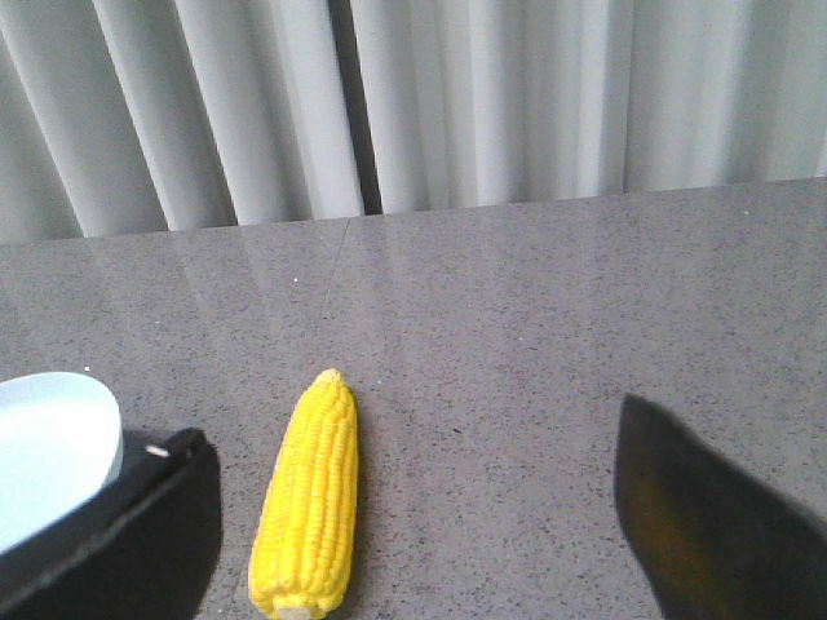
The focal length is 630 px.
What side-to-side motion aligns the claw with the corn located at x=300, y=561, in m? Format: JSON Count right as positive.
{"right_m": -0.057}
If we only count the gripper's forward direction, how far is the corn located at x=300, y=561 from the fingertips, in m? Format: JSON
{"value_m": 0.149}
